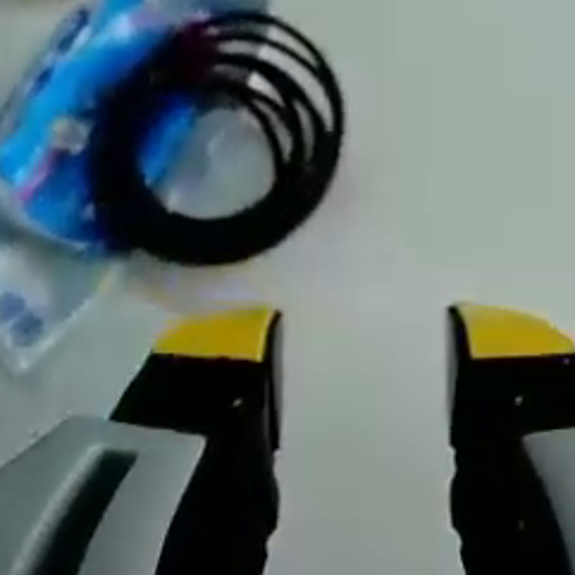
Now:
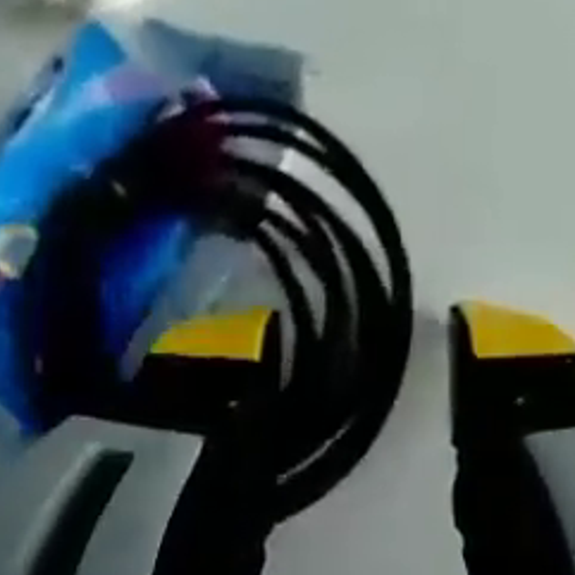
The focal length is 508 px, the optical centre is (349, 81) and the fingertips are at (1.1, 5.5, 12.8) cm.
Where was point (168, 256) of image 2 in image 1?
[182, 127]
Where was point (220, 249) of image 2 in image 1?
[219, 119]
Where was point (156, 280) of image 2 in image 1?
[174, 145]
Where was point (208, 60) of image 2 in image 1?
[201, 0]
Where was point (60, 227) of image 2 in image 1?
[105, 112]
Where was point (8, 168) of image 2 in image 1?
[58, 78]
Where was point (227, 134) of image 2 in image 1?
[225, 39]
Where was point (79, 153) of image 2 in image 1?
[116, 62]
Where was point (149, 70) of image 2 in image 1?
[159, 7]
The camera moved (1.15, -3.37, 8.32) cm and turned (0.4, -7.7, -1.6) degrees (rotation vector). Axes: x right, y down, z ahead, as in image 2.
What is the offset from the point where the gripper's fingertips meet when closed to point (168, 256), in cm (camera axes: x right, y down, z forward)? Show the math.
Match in image 1: (182, 127)
Lens distortion: too large to triangulate
Estimated depth: about 14.0 cm
Right of the camera: about -5.5 cm
Down from the camera: about 5.3 cm
From the fingertips = (right, down, depth) - fingertips = (-5.5, 5.3, 14.0) - (1.1, 5.5, 12.8) = (-6.6, -0.2, 1.2) cm
Between the fingers? no
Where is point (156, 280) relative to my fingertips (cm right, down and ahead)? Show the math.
Match in image 1: (174, 145)
Lens distortion: too large to triangulate
Estimated depth: about 13.4 cm
Right of the camera: about -5.7 cm
Down from the camera: about 5.9 cm
From the fingertips = (right, down, depth) - fingertips = (-5.7, 5.9, 13.4) - (1.1, 5.5, 12.8) = (-6.8, 0.4, 0.6) cm
Between the fingers? no
